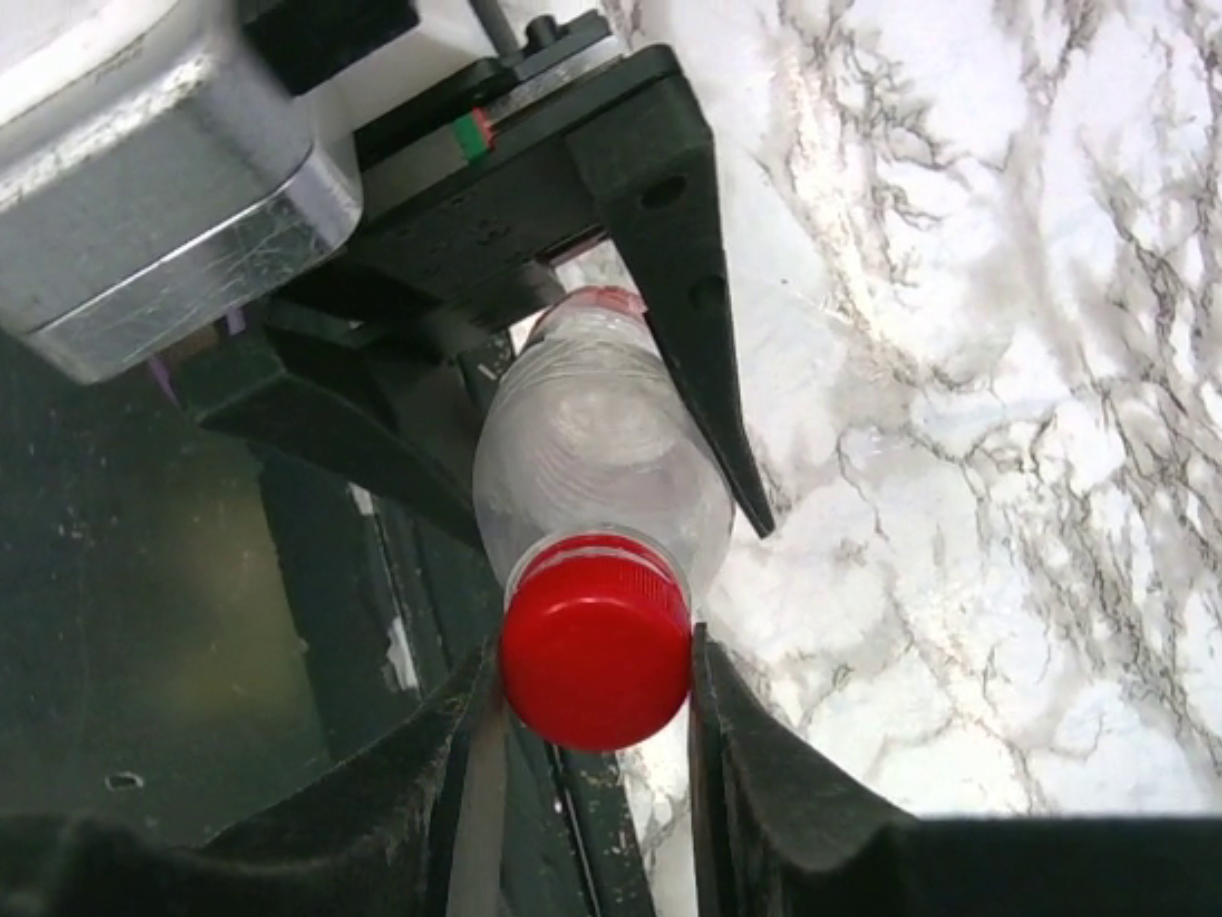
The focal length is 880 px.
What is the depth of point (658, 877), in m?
0.464
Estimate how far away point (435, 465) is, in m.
0.186
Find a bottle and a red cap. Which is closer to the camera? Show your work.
Bottle: pixel (600, 489), depth ≈ 16.8 cm
Red cap: pixel (596, 641), depth ≈ 13.3 cm
Depths: 13.3 < 16.8
Closer: red cap
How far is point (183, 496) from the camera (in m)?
0.492
